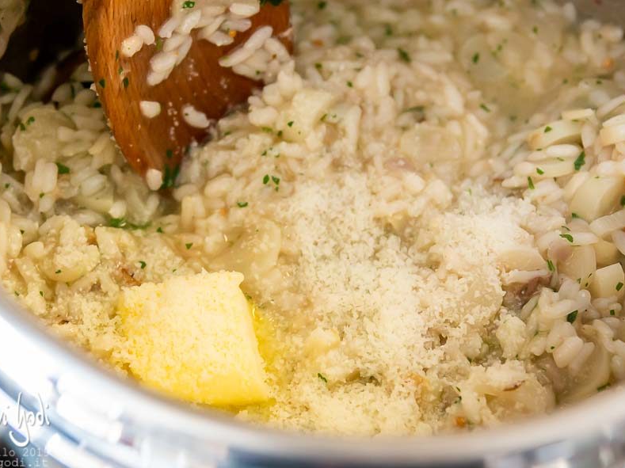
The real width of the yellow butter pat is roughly 0.036m.
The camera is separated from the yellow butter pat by 0.319m.
